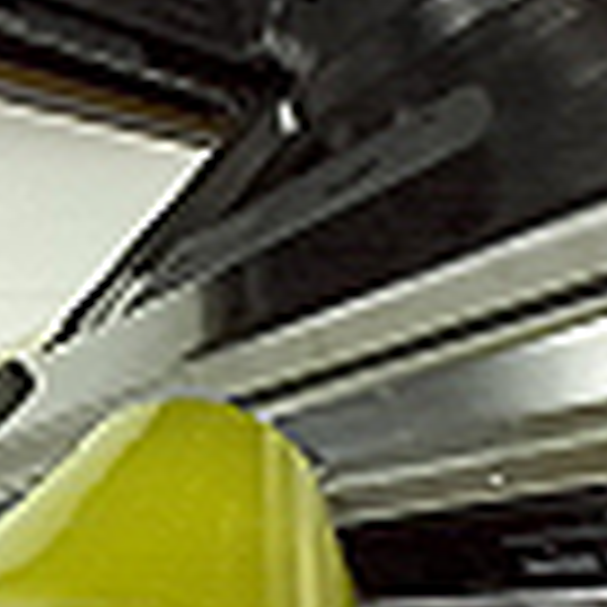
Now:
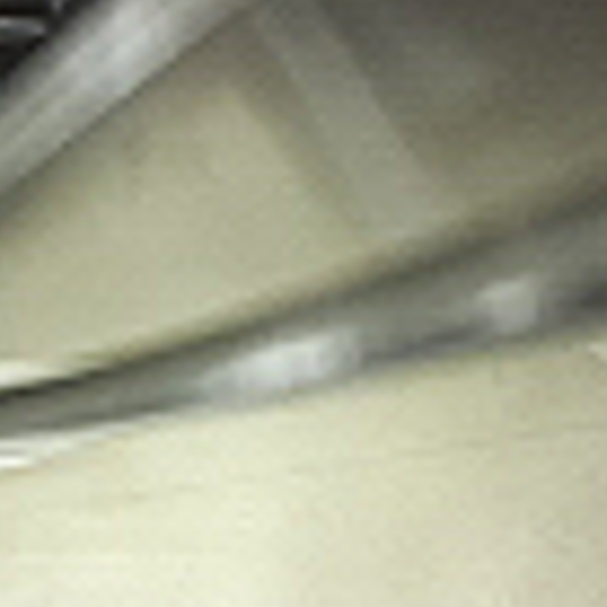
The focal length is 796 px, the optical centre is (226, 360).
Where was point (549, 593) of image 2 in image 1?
hidden
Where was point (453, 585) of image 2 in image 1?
hidden
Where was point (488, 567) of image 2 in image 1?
hidden
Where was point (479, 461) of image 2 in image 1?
hidden
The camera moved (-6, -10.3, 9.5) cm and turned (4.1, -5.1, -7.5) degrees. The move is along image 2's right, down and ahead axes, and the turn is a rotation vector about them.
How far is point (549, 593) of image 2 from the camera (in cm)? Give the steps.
Same point in image 1: hidden, so can't triangulate
Depth ≈ 86.1 cm
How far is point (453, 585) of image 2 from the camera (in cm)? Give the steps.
Same point in image 1: hidden, so can't triangulate
Depth ≈ 95.2 cm
